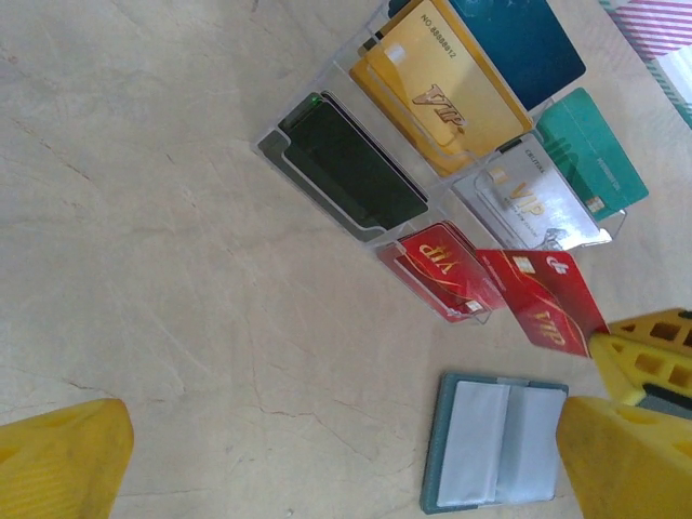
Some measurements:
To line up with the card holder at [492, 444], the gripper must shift right.
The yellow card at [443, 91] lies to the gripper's right.
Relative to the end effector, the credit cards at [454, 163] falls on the right.
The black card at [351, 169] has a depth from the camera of 9.4 inches.
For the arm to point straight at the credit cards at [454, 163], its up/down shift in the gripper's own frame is 0.6 inches up.
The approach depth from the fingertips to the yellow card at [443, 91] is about 6.6 inches.
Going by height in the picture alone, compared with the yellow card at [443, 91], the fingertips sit lower.
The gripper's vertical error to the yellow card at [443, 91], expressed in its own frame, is 2.2 inches up.
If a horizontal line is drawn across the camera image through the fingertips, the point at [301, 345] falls above it.
